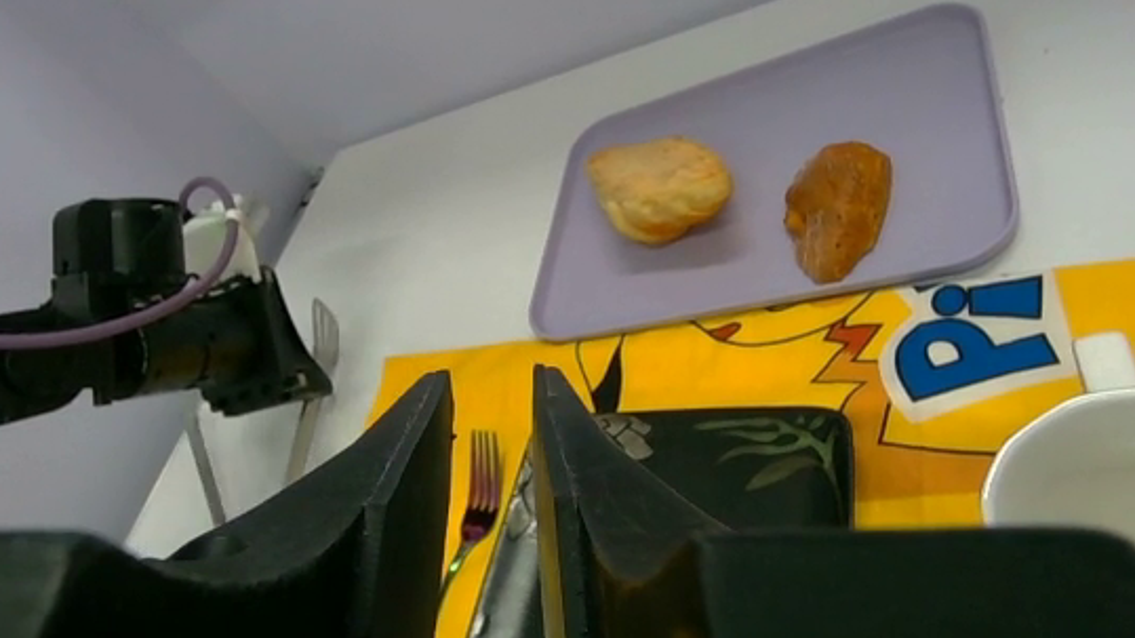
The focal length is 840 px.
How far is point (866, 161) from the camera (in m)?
0.483
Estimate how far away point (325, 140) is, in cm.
98.3
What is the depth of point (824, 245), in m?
0.473
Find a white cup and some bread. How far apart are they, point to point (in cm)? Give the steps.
White cup: at (1102, 462), depth ≈ 25.7 cm
Bread: at (658, 188), depth ≈ 51.8 cm
Gap across the image ≈ 15.0 cm
Depth gap = 51.8 - 25.7 = 26.1 cm
Straight-line distance = √(gap across the image² + depth gap²) = √(15.0² + 26.1²) = 30.1 cm
